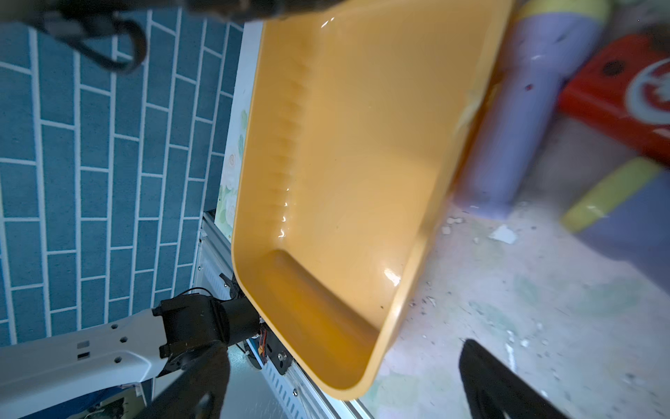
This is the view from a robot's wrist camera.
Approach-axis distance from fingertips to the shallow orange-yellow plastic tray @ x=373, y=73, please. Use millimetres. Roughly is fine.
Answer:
228 mm
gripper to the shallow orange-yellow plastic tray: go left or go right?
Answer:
right
